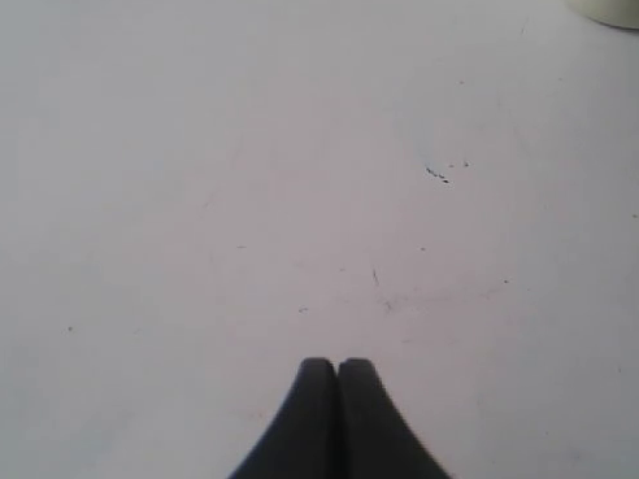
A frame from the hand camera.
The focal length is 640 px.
Question: camera to pixel (186,326) distance pls
(Unit: cm)
Answer: 26 cm

Question: How far is pixel (121,247) to pixel (447,299) in cm?
Answer: 15 cm

Question: I'd like to know the distance between pixel (368,471) and pixel (629,356). (Unit: cm)
Answer: 20 cm

Question: How far back from the lens is pixel (121,247) in cm?
Answer: 29 cm

Question: Please compare pixel (447,299) and pixel (368,471) and say which is nearer to the camera.
Answer: Pixel (368,471)

